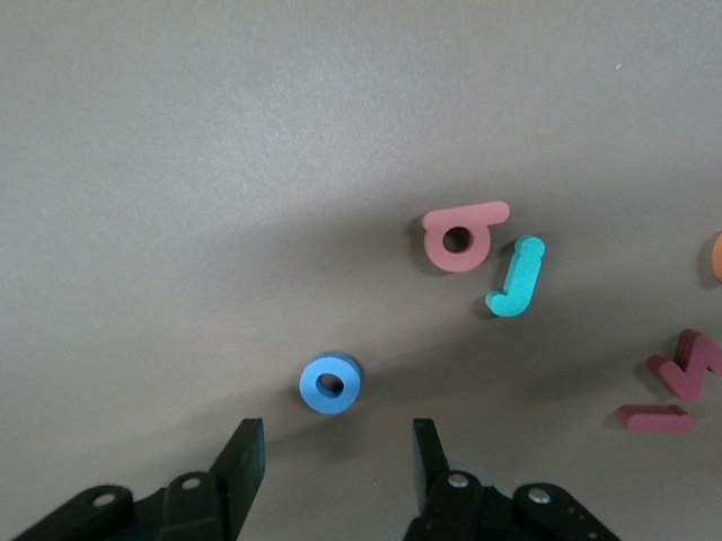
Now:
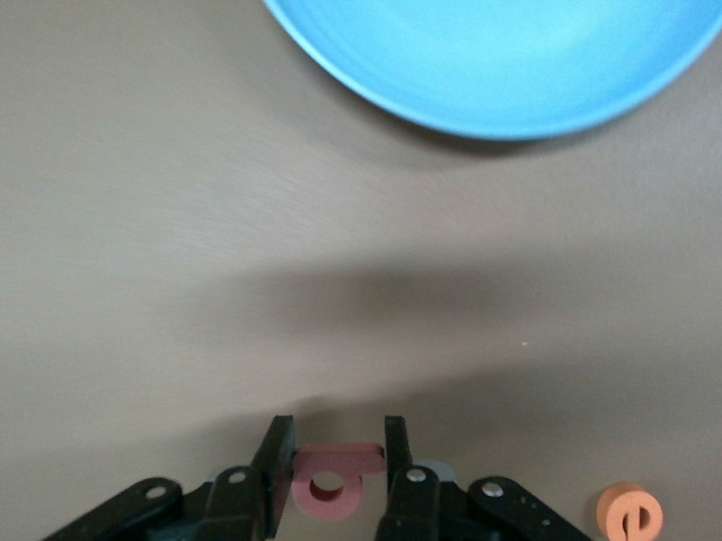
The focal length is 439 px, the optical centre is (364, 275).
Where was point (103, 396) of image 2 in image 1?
[166, 189]
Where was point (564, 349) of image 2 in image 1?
[667, 69]
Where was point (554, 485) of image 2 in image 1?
[662, 232]
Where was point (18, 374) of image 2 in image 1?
[79, 178]
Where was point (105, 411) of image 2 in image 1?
[172, 206]
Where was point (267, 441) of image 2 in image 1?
on the gripper
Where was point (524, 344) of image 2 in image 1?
[617, 69]
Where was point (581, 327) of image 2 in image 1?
[687, 38]
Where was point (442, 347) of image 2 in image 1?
[523, 85]
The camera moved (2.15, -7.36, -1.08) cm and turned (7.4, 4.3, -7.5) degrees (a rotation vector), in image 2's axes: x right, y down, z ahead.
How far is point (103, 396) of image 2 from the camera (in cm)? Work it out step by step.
In image 1: (166, 189)
Lens distortion: small
Corrected for the turn = (166, 189) rotated by (-7.4, -4.3, 7.5) degrees = (139, 217)
Parallax in y = 217 - 396 = -179 px
Pixels from centre = 217 - 275 = -58 px
Depth = (focal length * move down - pixels from centre * move ahead) / parallax = (439 * (-7.36) - (-58) * (-1.08)) / (-179) = (-3231.04 - 62.64) / (-179) = -3293.68 / (-179) = 18.4 cm
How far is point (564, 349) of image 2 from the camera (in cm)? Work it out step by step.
In image 1: (667, 69)
Lens distortion: small
Corrected for the turn = (667, 69) rotated by (-7.4, -4.3, 7.5) degrees = (627, 177)
Parallax in y = 177 - 349 = -172 px
Pixels from centre = 177 - 275 = -98 px
Depth = (focal length * move down - pixels from centre * move ahead) / parallax = (439 * (-7.36) - (-98) * (-1.08)) / (-172) = (-3231.04 - 105.84) / (-172) = -3336.88 / (-172) = 19.4 cm
